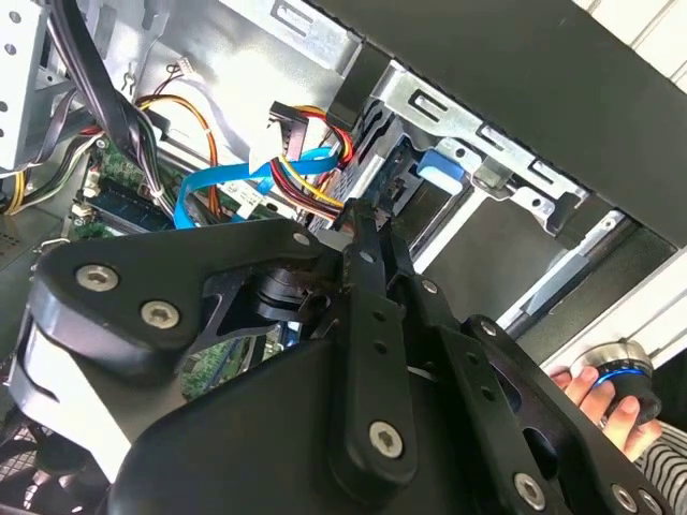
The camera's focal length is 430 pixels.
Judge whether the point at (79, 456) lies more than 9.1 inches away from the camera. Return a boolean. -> True
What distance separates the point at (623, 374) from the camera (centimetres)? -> About 38.5 centimetres.
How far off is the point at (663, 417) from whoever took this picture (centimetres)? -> About 68.4 centimetres.
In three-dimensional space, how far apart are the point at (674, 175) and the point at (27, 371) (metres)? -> About 0.177 metres.
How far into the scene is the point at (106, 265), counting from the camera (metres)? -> About 0.072 metres.
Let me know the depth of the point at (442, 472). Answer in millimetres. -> About 71 millimetres.
